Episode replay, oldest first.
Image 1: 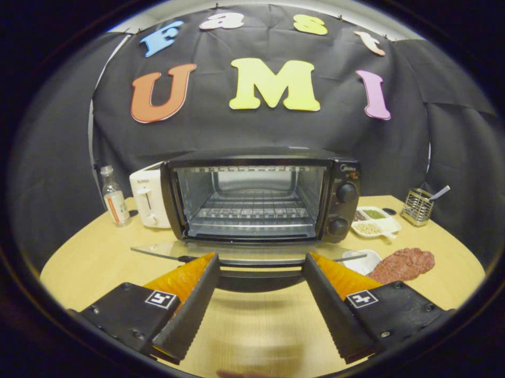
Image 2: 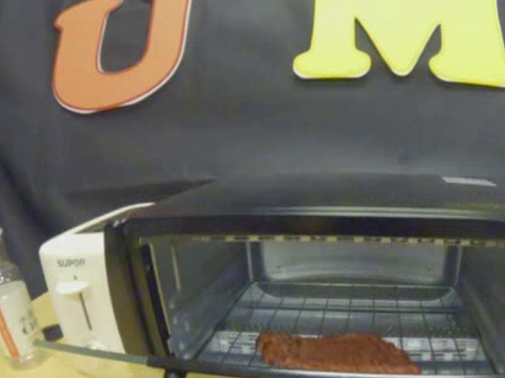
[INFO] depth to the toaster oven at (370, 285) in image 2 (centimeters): 42.6
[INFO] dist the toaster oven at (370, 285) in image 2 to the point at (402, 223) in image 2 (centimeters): 25.5
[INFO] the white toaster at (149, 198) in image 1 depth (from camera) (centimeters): 34.8
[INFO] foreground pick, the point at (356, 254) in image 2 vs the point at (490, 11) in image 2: point at (356, 254) in image 2
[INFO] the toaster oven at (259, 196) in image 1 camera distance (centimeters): 48.3
